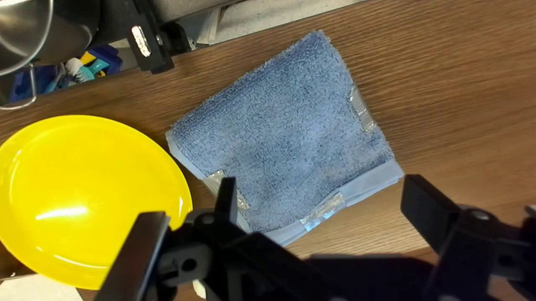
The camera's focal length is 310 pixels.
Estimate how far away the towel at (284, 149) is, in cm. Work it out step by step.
Actual size: about 15.0 cm
Edges: (239, 79), (328, 217)
Size in pixels = sqrt((328 - 239)^2 + (217 - 79)^2) = 164 px
Distance from the camera = focal length * actual size / size in pixels = 310 * 15.0 / 164 = 28.4 cm
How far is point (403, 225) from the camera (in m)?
0.337
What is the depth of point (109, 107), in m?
0.271
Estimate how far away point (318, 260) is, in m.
0.092
